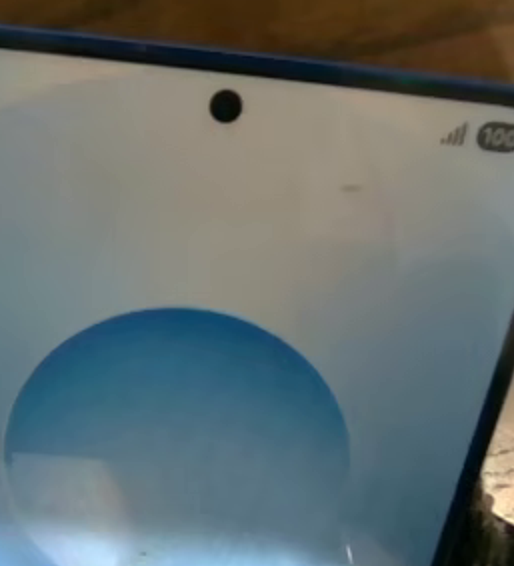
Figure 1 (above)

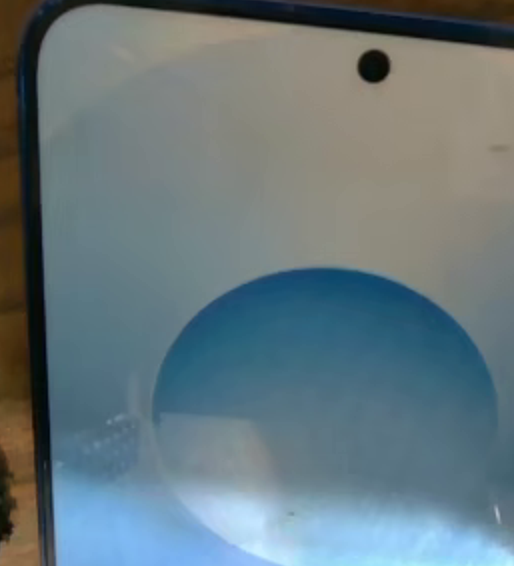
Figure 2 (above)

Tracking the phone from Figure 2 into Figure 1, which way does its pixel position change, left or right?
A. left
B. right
A
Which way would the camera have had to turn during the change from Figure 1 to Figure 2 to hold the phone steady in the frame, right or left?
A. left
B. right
B
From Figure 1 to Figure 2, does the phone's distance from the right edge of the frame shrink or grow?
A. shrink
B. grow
A
